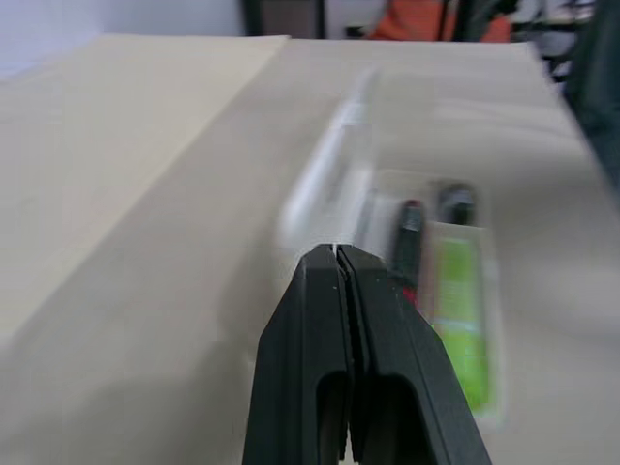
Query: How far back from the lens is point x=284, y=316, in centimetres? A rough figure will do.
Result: I'd say 7 cm.
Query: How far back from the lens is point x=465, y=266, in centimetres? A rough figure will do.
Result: Roughly 20 cm.
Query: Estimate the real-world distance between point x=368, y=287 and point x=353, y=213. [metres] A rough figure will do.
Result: About 0.16 m, straight-line.
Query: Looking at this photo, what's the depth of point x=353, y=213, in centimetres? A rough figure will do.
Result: Estimated at 22 cm.
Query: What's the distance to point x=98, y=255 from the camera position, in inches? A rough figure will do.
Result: I'd say 10 in.
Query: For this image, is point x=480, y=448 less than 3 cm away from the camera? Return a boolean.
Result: false
